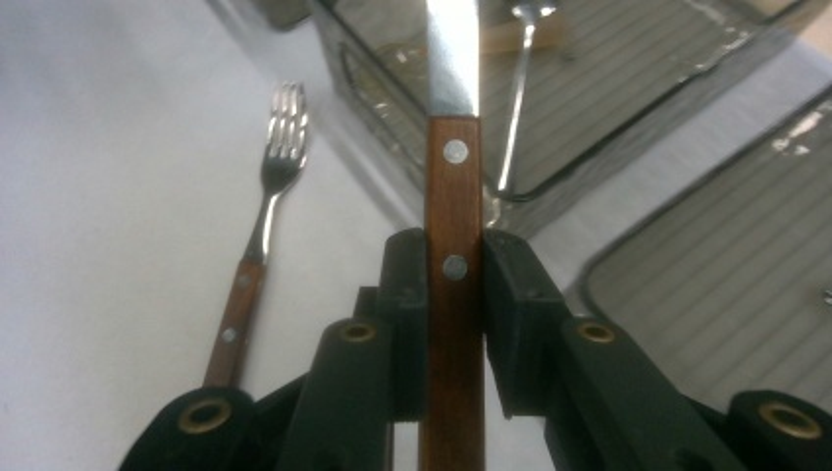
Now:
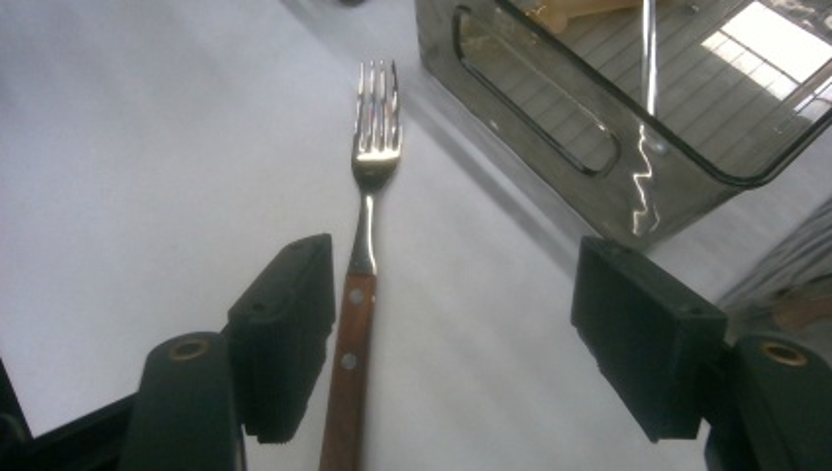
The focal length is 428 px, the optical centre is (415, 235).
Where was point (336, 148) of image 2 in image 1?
[250, 154]
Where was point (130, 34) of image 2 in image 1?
[83, 41]
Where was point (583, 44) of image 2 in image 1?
hidden
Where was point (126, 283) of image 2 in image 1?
[49, 259]
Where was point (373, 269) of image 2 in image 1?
[264, 259]
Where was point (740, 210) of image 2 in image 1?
[582, 229]
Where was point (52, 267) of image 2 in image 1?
out of view
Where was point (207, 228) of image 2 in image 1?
[127, 216]
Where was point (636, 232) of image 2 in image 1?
hidden
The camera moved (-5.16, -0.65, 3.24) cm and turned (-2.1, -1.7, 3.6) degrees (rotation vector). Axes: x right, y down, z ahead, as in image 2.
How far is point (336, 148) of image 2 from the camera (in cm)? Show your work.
Same point in image 1: (250, 154)
Lens distortion: small
Corrected for the turn = (250, 154) rotated by (2.1, 1.7, -3.6) degrees = (258, 149)
Shift in x = 258 − 336 = -78 px
Pixels from centre = 258 − 415 = -157 px
Depth = (focal length × move right − pixels from centre × move ahead) / shift = (428 × (-5.16) − (-157) × 3.24) / (-78) = (-2208.48 − (-508.68)) / (-78) = -1699.8 / (-78) = 21.8 cm
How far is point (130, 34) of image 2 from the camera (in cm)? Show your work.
Same point in image 1: (83, 41)
Lens distortion: small
Corrected for the turn = (83, 41) rotated by (2.1, 1.7, -3.6) degrees = (86, 47)
Shift in x = 86 − 130 = -44 px
Pixels from centre = 86 − 415 = -329 px
Depth = (focal length × move right − pixels from centre × move ahead) / shift = (428 × (-5.16) − (-329) × 3.24) / (-44) = (-2208.48 − (-1065.96)) / (-44) = -1142.52 / (-44) = 26.0 cm
